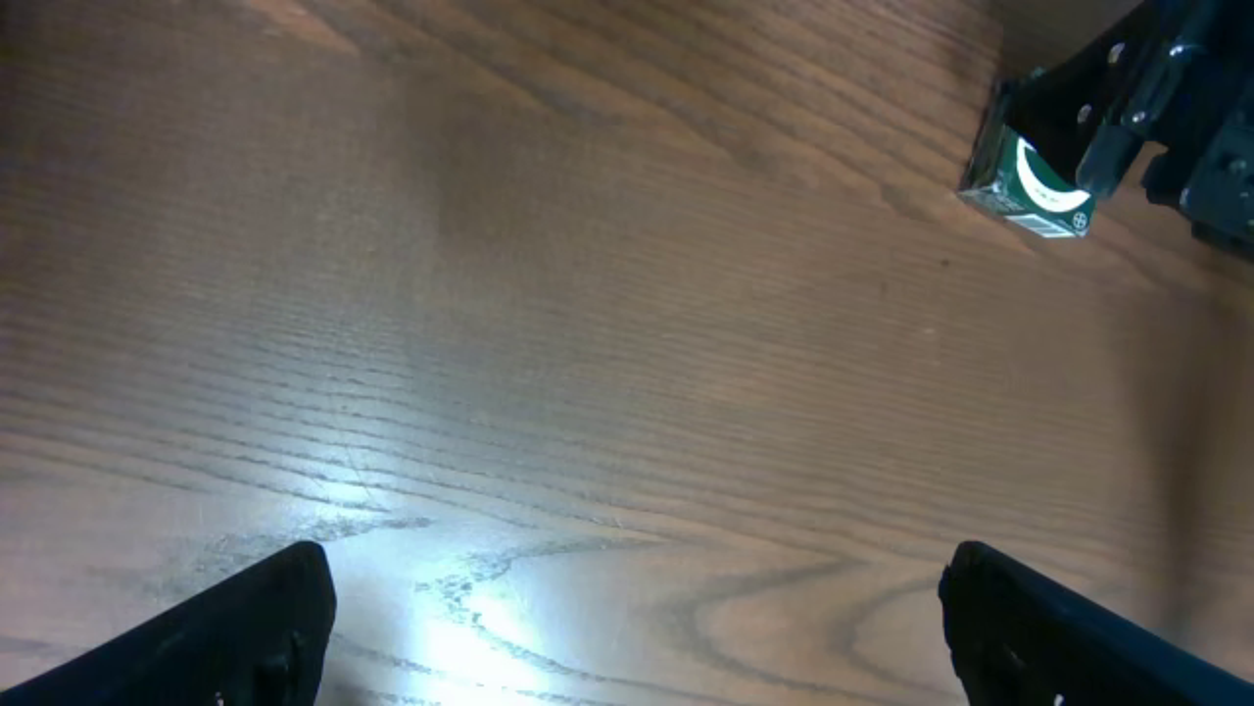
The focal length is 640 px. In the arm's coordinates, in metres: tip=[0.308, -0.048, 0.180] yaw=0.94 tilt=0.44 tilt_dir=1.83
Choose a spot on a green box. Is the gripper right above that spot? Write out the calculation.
Green box: at (1012, 187)
Spot straight below the gripper: (504, 382)
Gap right in the picture: about 0.239 m
Gap up in the picture: about 0.092 m
Picture right, in the arm's axes = (cos(yaw), sin(yaw)) = (cos(0.94), sin(0.94)) = (0.590, 0.808)
Picture up, in the arm's axes = (-sin(yaw), cos(yaw)) = (-0.808, 0.590)
Move = gap right * picture right + gap up * picture up = 0.239 * (0.590, 0.808) + 0.092 * (-0.808, 0.590) = (0.067, 0.247) m
Target = tip + move = (0.308, -0.048) + (0.067, 0.247) = (0.375, 0.199) m
Distance to move = sqrt(0.067^2 + 0.247^2) = 0.256 m
Lined up (within 0.02 m)? 0.256 >= 0.02, so no
